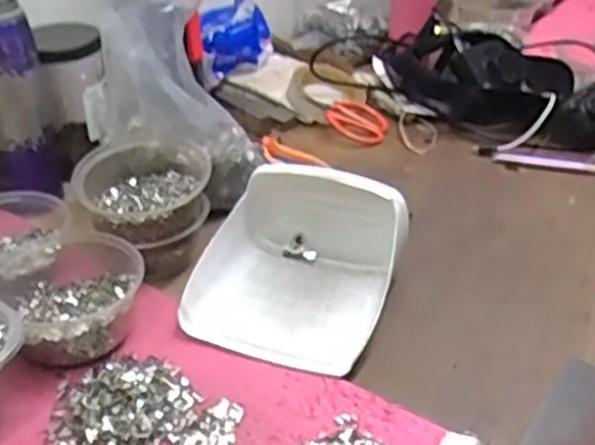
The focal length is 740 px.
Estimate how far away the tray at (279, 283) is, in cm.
60.7
